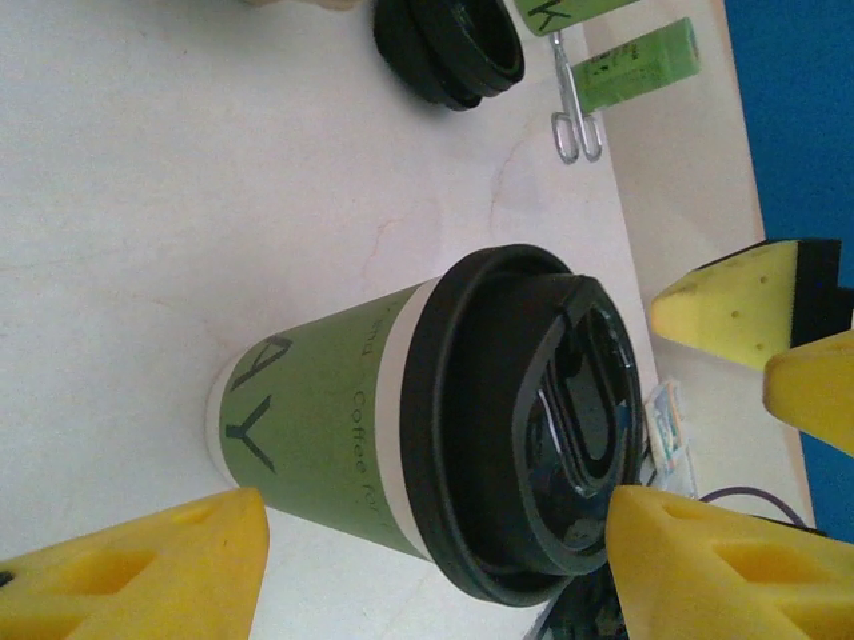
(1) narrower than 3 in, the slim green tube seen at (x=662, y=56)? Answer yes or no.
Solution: yes
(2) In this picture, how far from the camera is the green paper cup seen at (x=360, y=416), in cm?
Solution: 12.1 cm
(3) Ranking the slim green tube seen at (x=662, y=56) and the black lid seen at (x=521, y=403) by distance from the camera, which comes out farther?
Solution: the slim green tube
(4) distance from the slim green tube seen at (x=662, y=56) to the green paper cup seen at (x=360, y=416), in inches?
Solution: 18.9 in
